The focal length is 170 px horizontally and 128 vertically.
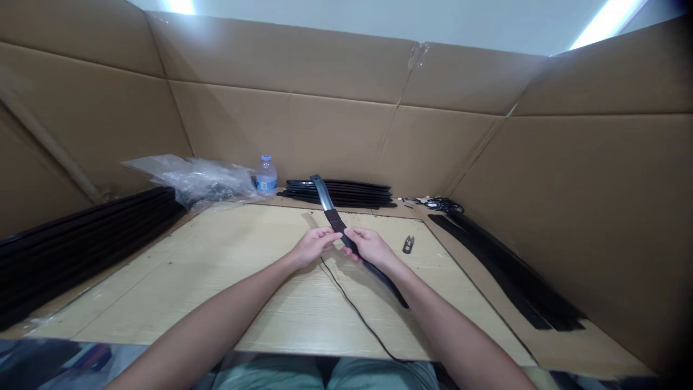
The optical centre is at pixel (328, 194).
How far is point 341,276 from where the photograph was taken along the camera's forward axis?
1.190ft

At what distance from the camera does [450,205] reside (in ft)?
2.28

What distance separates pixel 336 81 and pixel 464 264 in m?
0.75

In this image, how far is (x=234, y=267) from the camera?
36.6 cm

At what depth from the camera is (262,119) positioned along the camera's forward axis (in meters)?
0.59

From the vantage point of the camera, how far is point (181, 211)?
0.50m

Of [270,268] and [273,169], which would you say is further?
[273,169]

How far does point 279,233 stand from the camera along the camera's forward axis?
48.0 cm

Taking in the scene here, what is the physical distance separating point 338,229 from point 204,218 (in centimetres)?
41.6

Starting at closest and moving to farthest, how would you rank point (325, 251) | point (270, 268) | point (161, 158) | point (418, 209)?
point (270, 268)
point (325, 251)
point (161, 158)
point (418, 209)

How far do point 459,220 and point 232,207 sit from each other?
79.1 centimetres

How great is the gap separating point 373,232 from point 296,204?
34.5 centimetres

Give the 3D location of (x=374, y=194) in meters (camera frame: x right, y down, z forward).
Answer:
(0.178, -0.001, 0.661)

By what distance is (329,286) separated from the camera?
1.095ft

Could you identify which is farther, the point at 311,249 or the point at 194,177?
the point at 194,177

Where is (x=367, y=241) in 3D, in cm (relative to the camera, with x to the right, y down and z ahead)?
(7.2, 11.6, 31.5)

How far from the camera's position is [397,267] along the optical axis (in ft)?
0.92

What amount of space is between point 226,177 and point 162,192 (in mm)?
174

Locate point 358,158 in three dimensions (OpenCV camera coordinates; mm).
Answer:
(115, -183, 657)

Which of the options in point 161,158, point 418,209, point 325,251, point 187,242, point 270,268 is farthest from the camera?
point 418,209

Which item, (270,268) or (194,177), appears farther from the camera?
(194,177)

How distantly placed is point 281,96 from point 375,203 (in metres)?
0.57

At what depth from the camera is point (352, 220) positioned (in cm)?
57.1
